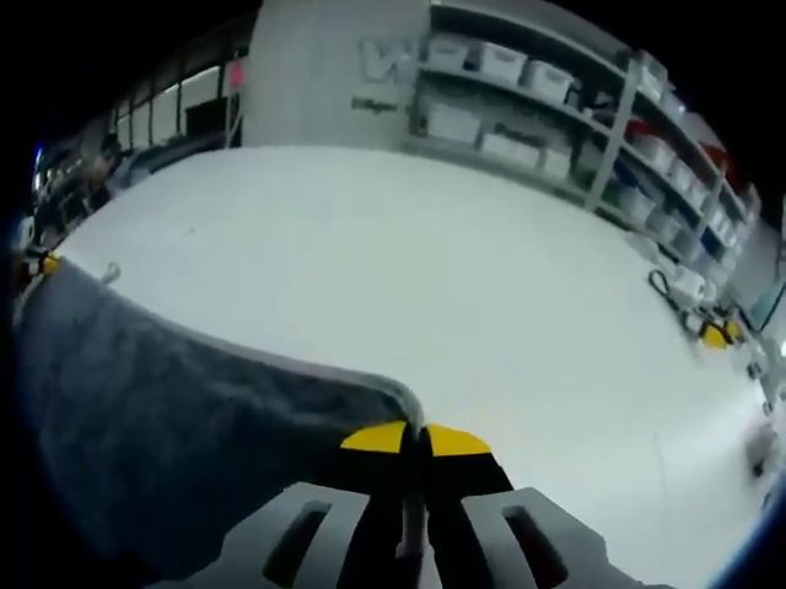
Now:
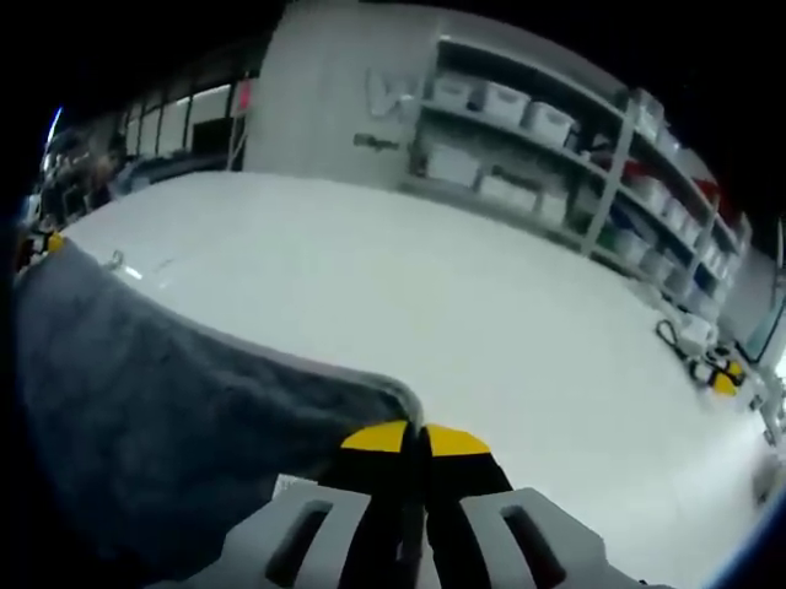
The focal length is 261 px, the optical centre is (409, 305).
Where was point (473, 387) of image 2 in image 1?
[458, 306]
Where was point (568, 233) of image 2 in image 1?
[572, 189]
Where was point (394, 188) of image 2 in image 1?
[396, 148]
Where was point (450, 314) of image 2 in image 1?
[441, 253]
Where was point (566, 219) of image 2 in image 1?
[570, 174]
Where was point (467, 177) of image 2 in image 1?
[468, 135]
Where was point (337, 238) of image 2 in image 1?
[342, 197]
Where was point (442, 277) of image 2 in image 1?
[437, 224]
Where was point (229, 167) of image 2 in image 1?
[227, 145]
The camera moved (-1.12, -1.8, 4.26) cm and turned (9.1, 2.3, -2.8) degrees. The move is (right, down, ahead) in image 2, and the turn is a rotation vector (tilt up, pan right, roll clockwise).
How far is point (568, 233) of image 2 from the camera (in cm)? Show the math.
Match in image 1: (572, 189)
Lens distortion: too large to triangulate
Estimated depth: about 164.8 cm
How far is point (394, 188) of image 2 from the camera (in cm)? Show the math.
Match in image 1: (396, 148)
Lens distortion: too large to triangulate
Estimated depth: about 219.3 cm
